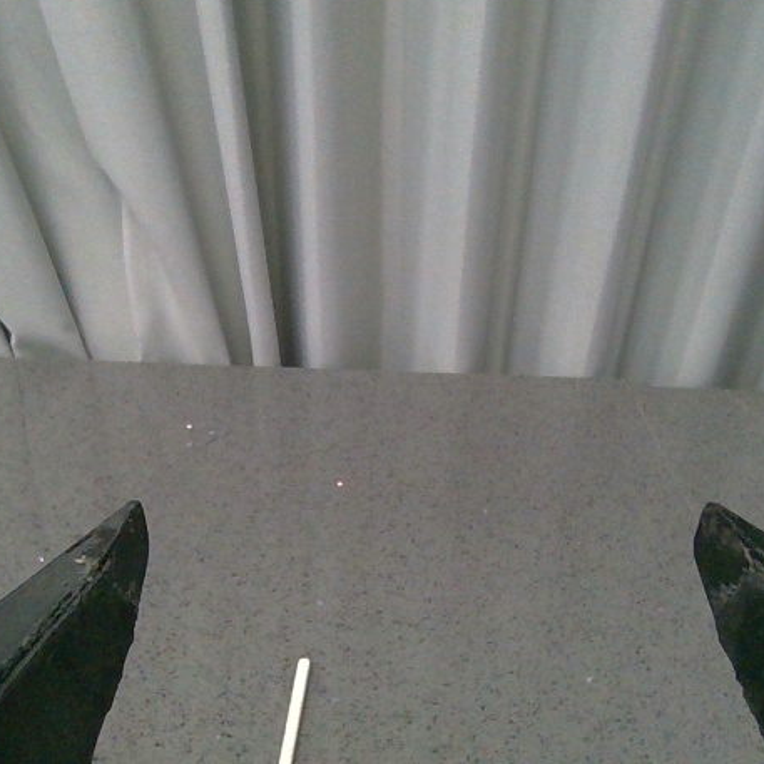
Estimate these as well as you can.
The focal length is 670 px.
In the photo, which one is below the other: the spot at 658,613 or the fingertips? the spot at 658,613
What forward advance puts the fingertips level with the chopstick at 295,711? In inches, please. 5.8
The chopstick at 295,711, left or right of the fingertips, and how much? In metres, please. 0.041 to the left
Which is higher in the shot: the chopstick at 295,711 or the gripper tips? the gripper tips
